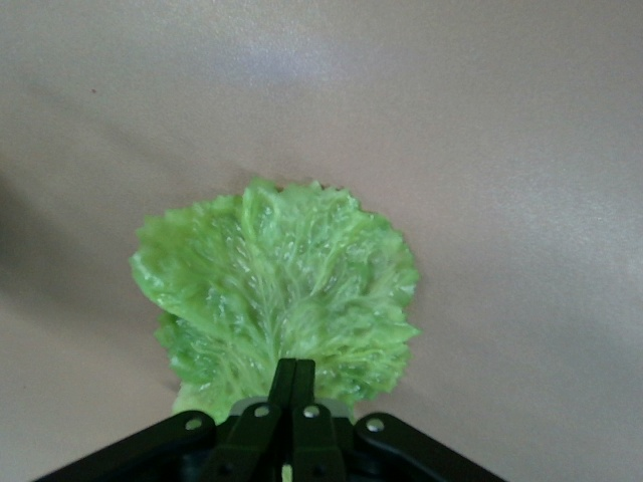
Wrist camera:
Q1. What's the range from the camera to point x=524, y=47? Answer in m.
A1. 0.143 metres.

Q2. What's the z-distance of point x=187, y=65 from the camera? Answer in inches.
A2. 6.1 inches.

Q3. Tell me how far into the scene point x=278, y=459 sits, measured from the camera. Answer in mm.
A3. 121 millimetres.

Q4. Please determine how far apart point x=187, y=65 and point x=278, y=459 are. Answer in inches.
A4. 5.9 inches.

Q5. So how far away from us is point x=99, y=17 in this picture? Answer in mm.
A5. 153 millimetres.

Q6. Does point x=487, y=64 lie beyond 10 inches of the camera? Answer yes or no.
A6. No.

